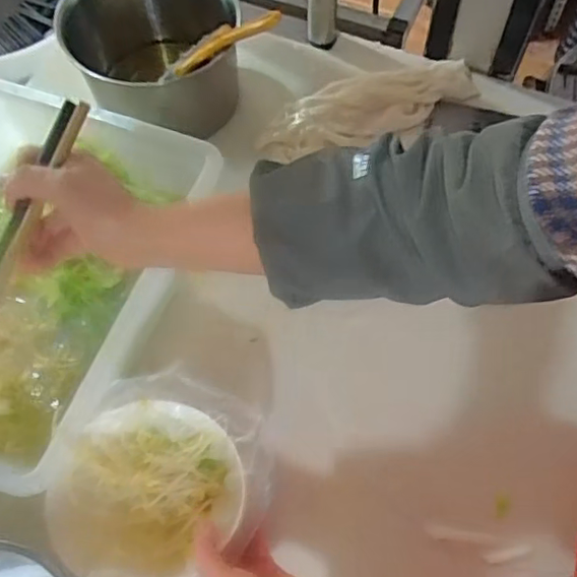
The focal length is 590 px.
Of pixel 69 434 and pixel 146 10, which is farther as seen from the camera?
pixel 146 10

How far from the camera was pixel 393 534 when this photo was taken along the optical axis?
50.2cm

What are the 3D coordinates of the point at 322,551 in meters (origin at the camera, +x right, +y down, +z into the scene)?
(0.032, 0.236, 0.498)

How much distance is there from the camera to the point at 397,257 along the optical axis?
0.40 m

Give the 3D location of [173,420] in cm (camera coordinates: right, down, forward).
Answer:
(-9.6, 11.4, 49.7)

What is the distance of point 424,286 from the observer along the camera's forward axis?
1.331 ft

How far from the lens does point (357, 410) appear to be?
563 mm

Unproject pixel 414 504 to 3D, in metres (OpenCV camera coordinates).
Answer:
(0.119, 0.202, 0.518)

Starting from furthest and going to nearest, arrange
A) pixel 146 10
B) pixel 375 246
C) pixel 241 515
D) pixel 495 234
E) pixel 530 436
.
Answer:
pixel 146 10 > pixel 530 436 > pixel 241 515 > pixel 375 246 > pixel 495 234

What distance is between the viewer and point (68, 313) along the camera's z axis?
0.59 meters

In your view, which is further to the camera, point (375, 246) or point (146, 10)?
point (146, 10)

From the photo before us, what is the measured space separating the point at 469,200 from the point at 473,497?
12.34 inches

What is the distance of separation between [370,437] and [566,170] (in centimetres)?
32.9

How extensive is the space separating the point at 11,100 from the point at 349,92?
1.225 feet

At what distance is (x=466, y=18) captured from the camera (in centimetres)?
76.4

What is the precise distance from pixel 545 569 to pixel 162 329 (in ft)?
1.41

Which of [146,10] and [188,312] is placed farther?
[146,10]

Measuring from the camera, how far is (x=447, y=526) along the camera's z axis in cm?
50.7

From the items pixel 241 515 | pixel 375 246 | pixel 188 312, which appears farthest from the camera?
pixel 188 312

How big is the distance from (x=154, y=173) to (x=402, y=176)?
1.064ft

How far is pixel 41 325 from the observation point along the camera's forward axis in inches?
23.12

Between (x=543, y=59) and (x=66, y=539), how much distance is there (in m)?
2.03

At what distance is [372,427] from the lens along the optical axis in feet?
1.83
